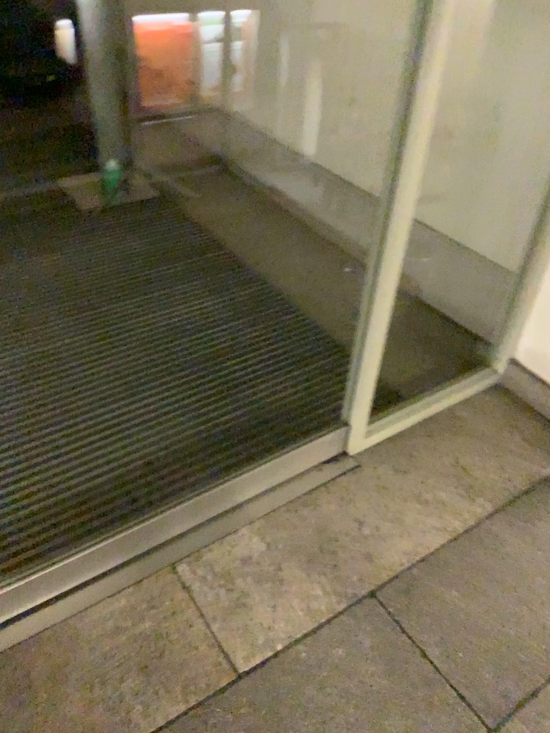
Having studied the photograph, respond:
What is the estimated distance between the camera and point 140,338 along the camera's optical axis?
2.16 metres

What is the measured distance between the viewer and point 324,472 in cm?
170

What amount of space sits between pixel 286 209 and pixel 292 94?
1.71 feet

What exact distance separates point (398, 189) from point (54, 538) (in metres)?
1.14

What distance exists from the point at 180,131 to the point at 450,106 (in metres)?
2.73

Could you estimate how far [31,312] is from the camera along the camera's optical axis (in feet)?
7.34

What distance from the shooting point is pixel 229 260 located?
103 inches

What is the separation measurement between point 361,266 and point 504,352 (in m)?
0.82

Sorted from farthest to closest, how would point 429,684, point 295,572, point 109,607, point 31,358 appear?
point 31,358 → point 295,572 → point 109,607 → point 429,684

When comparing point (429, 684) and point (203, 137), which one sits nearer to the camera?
point (429, 684)

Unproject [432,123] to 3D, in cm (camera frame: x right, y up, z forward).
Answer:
(31, 46, 119)

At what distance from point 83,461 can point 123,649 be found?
0.57m

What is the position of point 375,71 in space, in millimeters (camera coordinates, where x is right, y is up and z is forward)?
(389, 1103, 2359)

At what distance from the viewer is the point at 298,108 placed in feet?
9.32

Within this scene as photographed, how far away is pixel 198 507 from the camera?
152cm

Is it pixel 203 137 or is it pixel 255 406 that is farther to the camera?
pixel 203 137

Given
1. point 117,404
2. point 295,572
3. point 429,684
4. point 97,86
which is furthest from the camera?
point 97,86

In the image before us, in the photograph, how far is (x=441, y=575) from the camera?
148 cm

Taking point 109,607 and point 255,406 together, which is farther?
point 255,406

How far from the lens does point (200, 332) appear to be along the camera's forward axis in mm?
2209

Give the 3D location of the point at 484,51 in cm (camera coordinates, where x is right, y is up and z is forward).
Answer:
(66, 97, 194)

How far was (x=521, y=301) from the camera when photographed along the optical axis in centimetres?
191

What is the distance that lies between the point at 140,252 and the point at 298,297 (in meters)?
0.73
